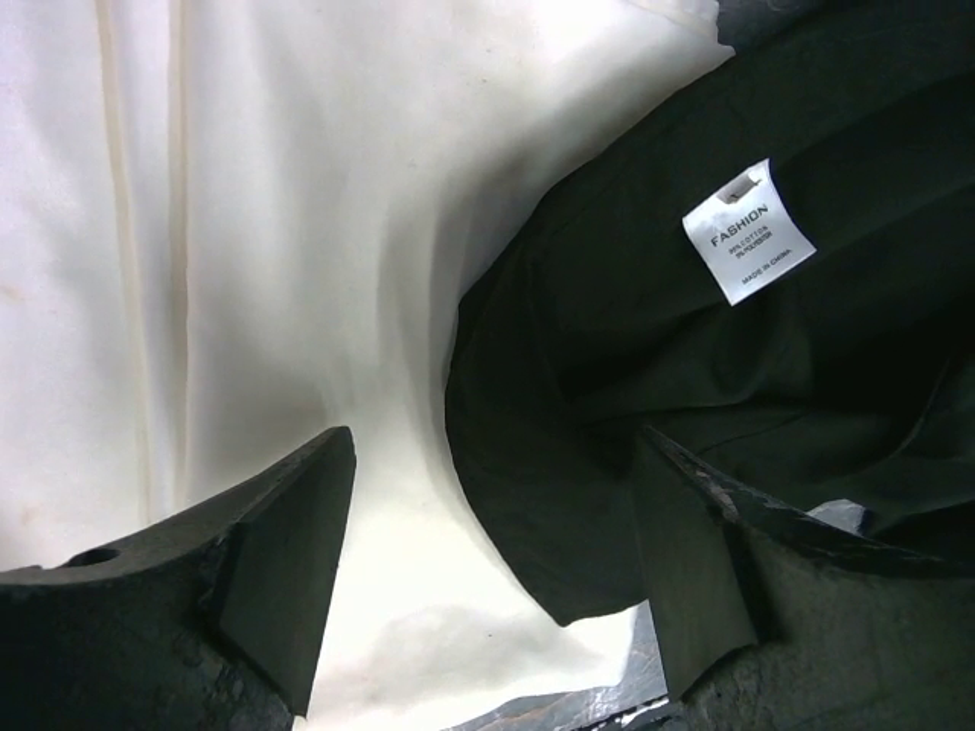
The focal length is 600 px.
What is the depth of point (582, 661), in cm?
21.4
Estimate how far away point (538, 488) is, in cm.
17.0
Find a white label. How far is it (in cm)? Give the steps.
Position in the image: (742, 232)
Opposite edges: (722, 188), (777, 277)
Span in the image = sqrt((777 - 722)**2 + (277 - 188)**2) = 105 px
Physical span ~ 3.1 cm
Depth = focal length * physical span / span in the image = 600 * 3.1 / 105 = 17.7 cm
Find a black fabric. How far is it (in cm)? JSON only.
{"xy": [824, 389], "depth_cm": 20.7}
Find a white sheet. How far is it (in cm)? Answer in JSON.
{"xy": [259, 194], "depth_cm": 12.9}
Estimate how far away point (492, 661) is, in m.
0.197
